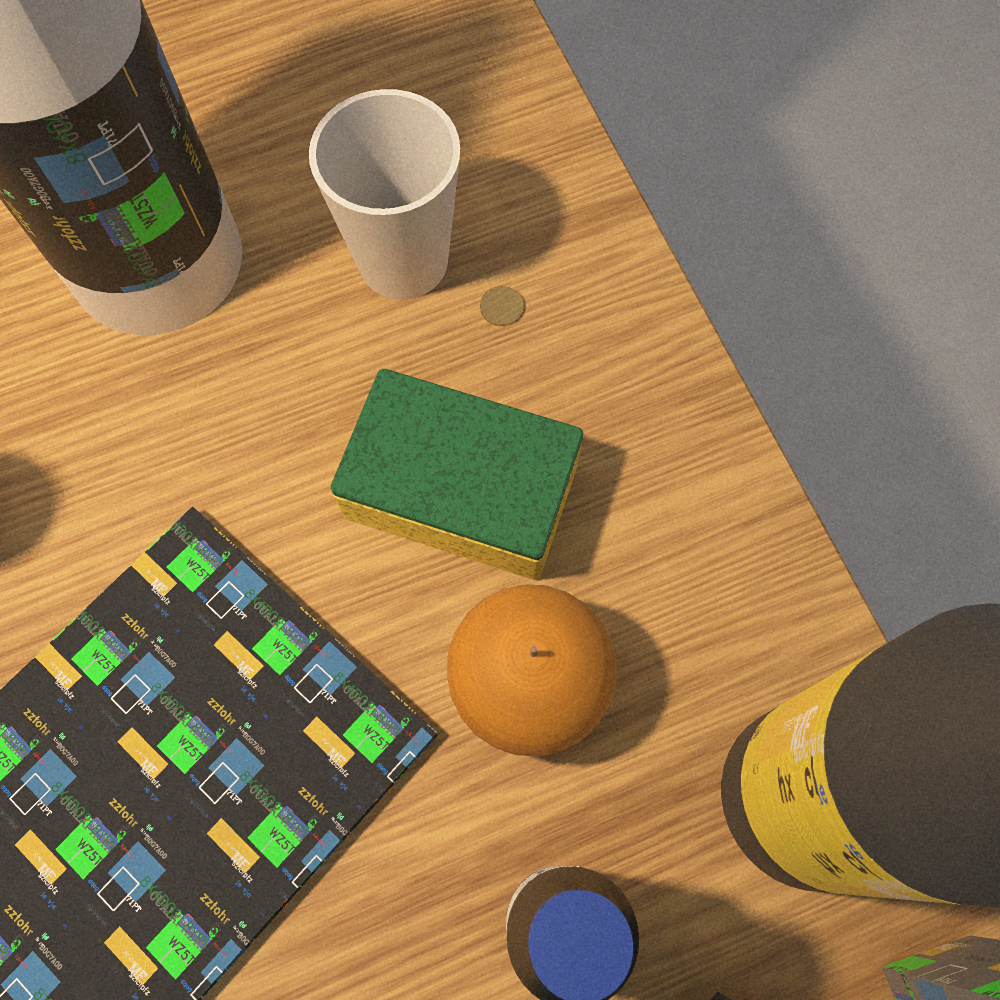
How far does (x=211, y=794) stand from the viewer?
0.428 m

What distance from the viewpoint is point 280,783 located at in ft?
1.410

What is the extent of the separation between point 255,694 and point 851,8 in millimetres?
1444

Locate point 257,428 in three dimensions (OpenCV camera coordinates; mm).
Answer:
(-116, -34, 494)

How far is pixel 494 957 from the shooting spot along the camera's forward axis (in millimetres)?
416

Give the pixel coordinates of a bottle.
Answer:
(571, 934)

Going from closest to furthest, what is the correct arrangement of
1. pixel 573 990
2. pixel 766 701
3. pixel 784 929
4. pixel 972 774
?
pixel 972 774
pixel 573 990
pixel 784 929
pixel 766 701

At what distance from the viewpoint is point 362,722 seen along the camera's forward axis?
0.438 meters

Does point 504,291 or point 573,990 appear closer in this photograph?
point 573,990

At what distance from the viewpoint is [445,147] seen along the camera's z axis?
1.511ft

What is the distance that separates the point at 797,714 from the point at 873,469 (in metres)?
0.979

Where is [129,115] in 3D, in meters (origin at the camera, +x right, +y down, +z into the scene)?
(-0.140, -0.145, 0.389)

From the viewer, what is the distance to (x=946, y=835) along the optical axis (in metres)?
0.243

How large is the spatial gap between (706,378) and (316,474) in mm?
194

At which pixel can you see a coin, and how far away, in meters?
(502, 306), 0.513 meters

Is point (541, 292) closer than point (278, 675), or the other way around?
point (278, 675)

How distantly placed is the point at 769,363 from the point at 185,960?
1.062 meters

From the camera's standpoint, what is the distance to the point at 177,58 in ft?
1.865

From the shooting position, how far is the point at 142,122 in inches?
15.66
